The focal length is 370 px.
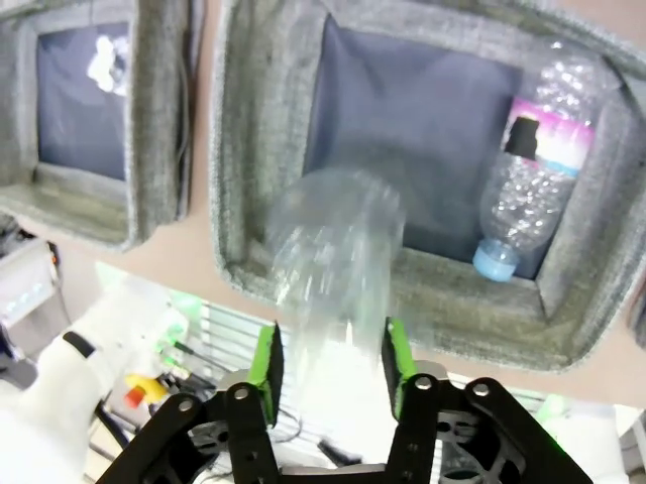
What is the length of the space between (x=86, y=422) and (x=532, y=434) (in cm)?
50.6

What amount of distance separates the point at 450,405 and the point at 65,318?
9.231 feet

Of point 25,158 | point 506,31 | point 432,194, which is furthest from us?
point 25,158

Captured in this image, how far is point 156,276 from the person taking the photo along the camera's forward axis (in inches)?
15.15

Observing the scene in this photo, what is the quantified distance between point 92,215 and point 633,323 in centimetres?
54.4

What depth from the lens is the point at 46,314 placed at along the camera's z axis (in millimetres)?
2235

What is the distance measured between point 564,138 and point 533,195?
0.137 ft

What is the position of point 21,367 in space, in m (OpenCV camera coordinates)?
(-2.941, 1.128, 2.645)

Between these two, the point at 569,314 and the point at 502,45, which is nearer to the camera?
the point at 502,45

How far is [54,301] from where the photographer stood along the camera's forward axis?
2.124 m

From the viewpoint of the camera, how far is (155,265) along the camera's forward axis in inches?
14.85

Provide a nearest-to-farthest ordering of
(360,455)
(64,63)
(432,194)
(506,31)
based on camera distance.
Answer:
(506,31)
(432,194)
(64,63)
(360,455)

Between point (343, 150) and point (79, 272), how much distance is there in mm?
2180

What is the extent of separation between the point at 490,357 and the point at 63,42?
49.4 centimetres

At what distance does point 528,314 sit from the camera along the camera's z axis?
0.894 feet

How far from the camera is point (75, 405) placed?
0.371m

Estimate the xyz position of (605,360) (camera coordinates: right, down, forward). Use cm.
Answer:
(28.9, 10.9, 28.3)

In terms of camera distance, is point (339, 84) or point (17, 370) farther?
point (17, 370)

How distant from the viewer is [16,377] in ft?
8.288

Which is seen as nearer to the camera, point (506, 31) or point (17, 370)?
point (506, 31)

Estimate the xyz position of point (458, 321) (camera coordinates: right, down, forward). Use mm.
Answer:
(106, 52, 266)

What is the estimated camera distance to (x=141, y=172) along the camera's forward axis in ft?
0.790

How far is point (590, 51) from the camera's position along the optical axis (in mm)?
145
